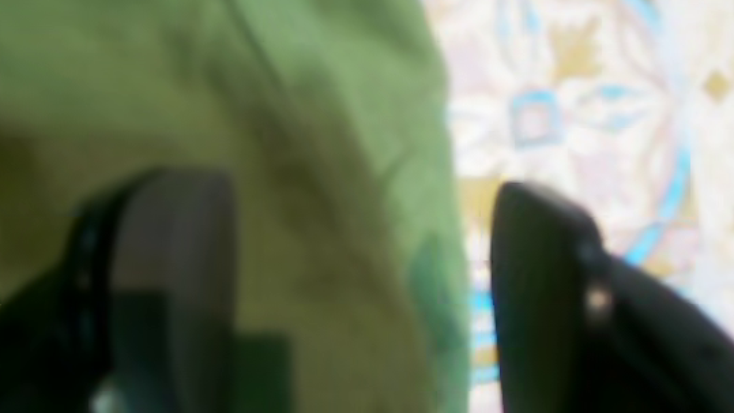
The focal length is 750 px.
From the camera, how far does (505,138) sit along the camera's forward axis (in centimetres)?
17.1

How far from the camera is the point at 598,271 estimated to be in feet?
0.274

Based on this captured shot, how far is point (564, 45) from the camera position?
0.584 ft

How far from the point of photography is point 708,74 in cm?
18.9

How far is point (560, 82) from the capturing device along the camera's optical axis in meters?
0.176

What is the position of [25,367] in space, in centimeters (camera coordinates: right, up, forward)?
(-3.5, -1.6, 7.3)

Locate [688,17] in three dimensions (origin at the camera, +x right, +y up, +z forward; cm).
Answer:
(7.8, 4.6, 18.9)

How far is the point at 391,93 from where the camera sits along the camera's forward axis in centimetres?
14.3

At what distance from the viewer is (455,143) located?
0.166m

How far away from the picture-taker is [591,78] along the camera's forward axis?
17.9 cm

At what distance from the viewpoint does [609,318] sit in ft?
0.267

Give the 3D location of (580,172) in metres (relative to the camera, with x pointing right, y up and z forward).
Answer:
(0.049, 0.007, 0.176)
